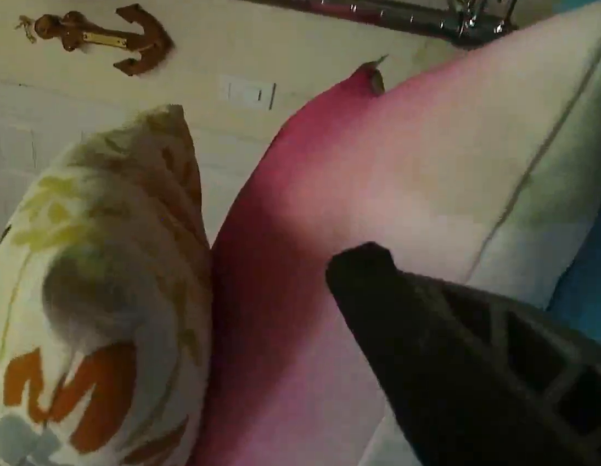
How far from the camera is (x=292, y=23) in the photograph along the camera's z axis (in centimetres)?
98.0

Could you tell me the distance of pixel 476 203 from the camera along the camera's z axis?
16.6cm

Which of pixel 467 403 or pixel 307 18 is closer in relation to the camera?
pixel 467 403

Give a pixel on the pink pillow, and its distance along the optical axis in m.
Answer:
(285, 314), 0.200 m

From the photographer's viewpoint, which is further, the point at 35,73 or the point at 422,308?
the point at 35,73

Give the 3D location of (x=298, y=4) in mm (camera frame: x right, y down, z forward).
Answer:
(6, -197, 454)

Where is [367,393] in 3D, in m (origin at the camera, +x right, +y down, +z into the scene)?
(0.022, 0.051, 0.186)

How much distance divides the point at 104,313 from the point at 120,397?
21mm

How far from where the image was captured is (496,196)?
164 mm

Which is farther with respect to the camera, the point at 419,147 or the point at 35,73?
the point at 35,73

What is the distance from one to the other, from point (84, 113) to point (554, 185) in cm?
123.1

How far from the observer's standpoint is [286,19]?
3.198 ft

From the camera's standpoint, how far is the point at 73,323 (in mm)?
118

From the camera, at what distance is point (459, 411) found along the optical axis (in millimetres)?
84

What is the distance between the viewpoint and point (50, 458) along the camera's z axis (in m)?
0.130

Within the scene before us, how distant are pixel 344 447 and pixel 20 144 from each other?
1392 millimetres

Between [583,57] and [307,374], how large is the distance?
128mm

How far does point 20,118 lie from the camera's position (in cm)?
125.4
